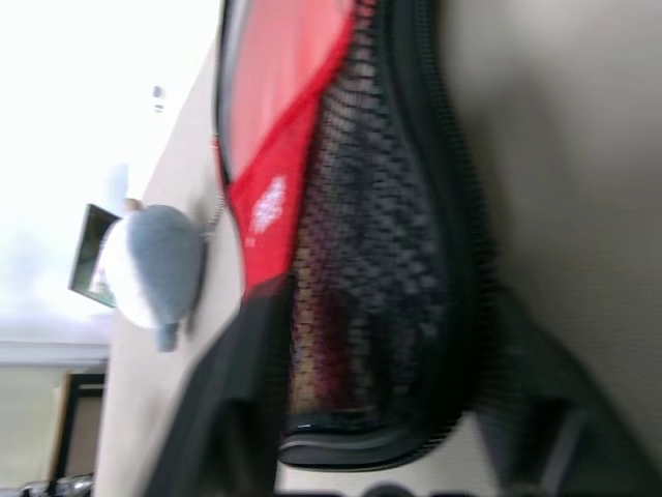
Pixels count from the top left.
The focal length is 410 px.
**Question:** Calculate the distance from pixel column 476, row 17 to pixel column 493, row 461. Measure in inches. Number only.
**Answer:** 3.9

**Question:** I'm trying to figure out how much farther back pixel column 161, row 279 is than pixel column 476, row 17. Any idea, in inches? Number only.
**Answer:** 6.3

**Question:** Measure pixel column 161, row 279 to pixel column 624, row 212, straight line. Measure in inches. Number only.
**Answer:** 9.7

**Question:** Is pixel column 624, row 212 set back farther from the camera than pixel column 447, row 81?
**Answer:** No.

**Question:** How far does the camera sit from pixel column 253, row 298, in inches? Number only.
**Answer:** 3.3

